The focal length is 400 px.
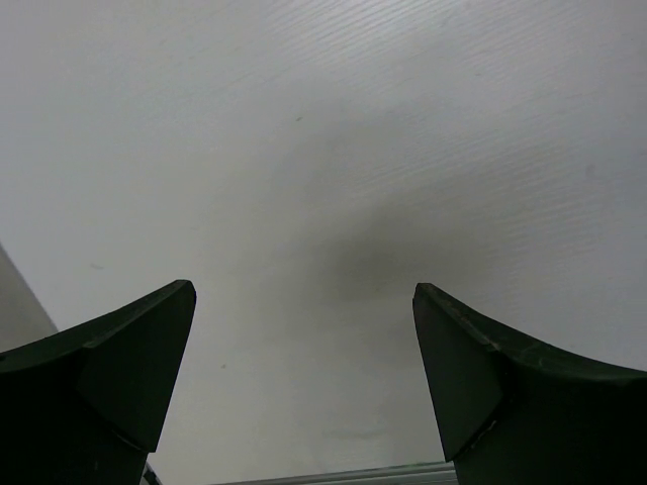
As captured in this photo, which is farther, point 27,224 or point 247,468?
point 247,468

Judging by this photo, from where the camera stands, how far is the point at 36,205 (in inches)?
12.85

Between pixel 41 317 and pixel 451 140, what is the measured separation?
1.383 ft

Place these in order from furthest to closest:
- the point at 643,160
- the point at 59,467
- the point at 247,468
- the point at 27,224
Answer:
the point at 247,468, the point at 27,224, the point at 643,160, the point at 59,467

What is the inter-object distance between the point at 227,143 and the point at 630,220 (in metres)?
0.250

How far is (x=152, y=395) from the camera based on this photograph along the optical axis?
114 mm

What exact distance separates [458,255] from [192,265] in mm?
197

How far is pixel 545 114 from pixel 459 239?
0.280 ft

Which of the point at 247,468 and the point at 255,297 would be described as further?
the point at 247,468

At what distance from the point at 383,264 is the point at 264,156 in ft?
0.356

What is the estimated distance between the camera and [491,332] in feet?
0.308

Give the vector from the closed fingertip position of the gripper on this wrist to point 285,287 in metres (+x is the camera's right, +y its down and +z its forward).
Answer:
(-0.017, 0.014, 0.149)

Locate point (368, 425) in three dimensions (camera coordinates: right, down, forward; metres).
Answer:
(0.044, 0.150, 0.330)

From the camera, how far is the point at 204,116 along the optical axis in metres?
0.263

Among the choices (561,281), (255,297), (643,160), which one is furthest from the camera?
(255,297)

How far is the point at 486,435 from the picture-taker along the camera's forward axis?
0.282ft

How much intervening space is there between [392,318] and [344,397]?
87mm

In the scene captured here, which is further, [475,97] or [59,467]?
[475,97]

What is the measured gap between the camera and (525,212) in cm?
23.8

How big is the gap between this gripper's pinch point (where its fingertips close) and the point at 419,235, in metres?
0.134

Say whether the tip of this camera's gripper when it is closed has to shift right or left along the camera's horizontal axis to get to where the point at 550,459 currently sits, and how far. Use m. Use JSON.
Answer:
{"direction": "right", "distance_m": 0.045}

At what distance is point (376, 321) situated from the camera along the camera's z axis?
29.1cm

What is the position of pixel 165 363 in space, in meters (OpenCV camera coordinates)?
(-0.047, 0.037, 0.124)

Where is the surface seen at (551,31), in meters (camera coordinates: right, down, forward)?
(0.122, -0.111, 0.202)

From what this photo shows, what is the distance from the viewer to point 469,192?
241mm

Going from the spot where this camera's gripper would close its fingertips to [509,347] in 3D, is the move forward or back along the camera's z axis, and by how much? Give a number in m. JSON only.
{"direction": "back", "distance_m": 0.065}

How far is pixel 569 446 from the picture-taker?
61 mm
